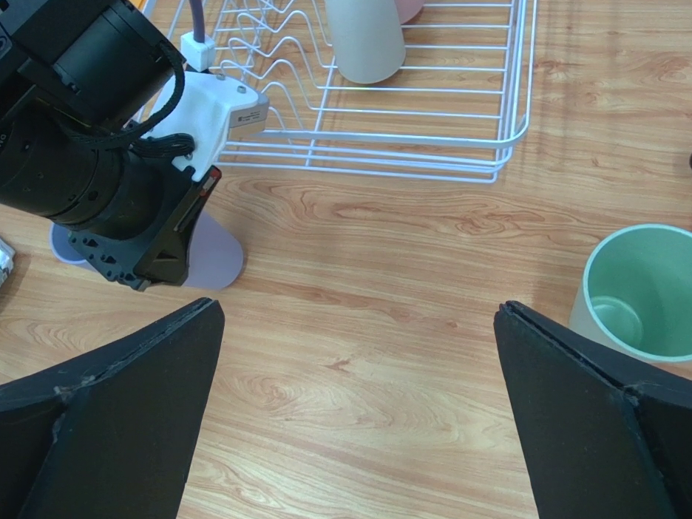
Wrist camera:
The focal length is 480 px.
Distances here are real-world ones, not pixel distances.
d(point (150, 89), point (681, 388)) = 0.243 m
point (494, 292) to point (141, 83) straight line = 0.336 m
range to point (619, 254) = 0.335 m
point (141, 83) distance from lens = 0.227 m
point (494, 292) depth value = 0.438 m
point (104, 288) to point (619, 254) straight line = 0.516 m
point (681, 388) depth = 0.078 m
